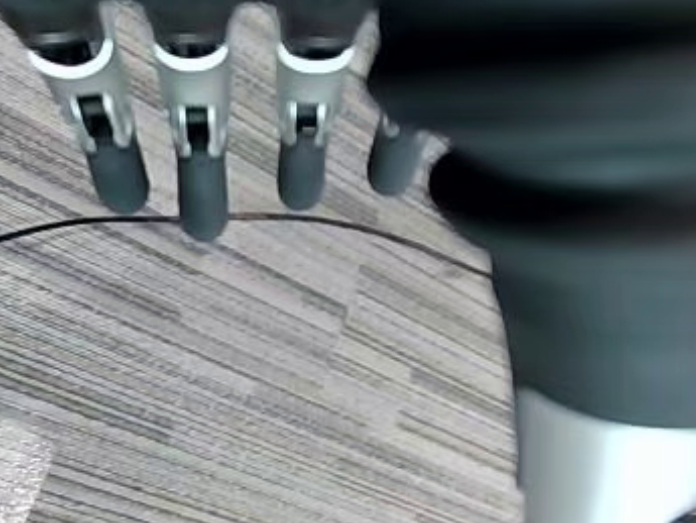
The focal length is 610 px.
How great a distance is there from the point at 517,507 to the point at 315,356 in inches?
15.39

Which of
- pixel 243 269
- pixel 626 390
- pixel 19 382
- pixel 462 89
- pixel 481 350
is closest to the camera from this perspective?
pixel 462 89

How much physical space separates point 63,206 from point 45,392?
7.24 inches

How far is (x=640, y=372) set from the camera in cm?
9.4

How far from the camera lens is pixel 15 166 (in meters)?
0.555

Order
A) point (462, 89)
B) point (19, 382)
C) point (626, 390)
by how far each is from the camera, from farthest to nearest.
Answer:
point (19, 382) > point (626, 390) > point (462, 89)

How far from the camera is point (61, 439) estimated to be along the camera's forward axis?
1.805 ft

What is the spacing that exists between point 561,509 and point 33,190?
573 mm

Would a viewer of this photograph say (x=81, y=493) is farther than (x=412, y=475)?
No

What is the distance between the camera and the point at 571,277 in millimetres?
84

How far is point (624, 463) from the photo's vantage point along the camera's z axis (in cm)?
10.7

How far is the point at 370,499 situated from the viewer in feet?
2.406

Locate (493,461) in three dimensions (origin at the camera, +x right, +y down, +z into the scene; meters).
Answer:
(0.198, 0.278, 0.852)

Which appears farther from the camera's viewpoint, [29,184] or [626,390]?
[29,184]

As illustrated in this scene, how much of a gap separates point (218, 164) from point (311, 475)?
60.1 cm

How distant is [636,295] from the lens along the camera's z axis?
0.084m

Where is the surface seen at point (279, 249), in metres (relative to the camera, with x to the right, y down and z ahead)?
(-0.082, -0.014, 0.711)

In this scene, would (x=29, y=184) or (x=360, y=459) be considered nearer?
(x=29, y=184)

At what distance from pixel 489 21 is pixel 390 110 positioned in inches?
0.72

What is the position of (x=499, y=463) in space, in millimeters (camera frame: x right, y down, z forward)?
(208, 282, 856)

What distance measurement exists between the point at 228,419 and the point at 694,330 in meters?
0.609

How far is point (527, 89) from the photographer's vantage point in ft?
0.224

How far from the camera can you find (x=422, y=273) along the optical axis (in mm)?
826
